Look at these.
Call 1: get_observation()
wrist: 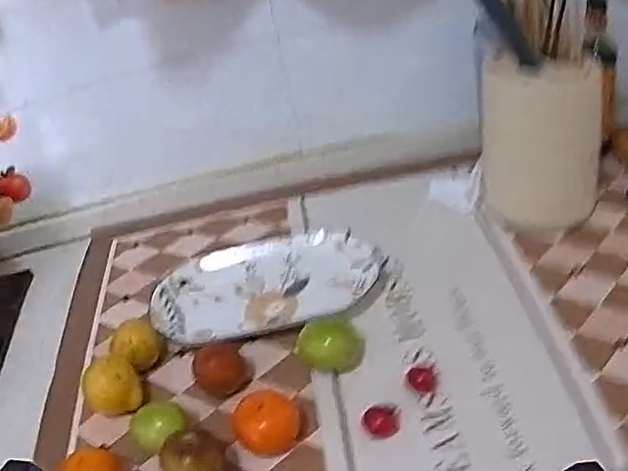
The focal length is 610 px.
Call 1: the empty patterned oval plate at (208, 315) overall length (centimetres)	29.5
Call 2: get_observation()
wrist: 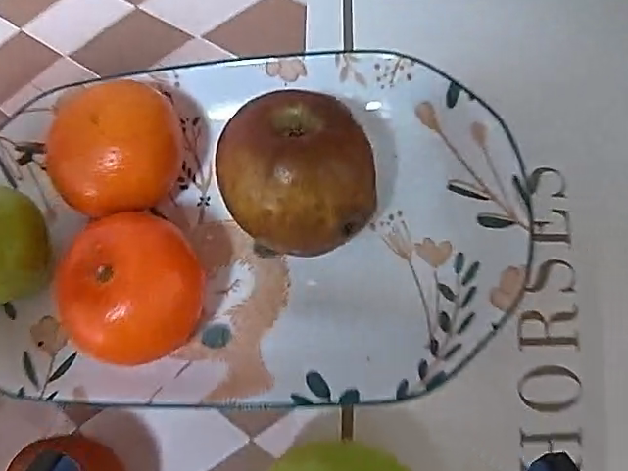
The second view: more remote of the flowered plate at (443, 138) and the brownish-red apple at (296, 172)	flowered plate
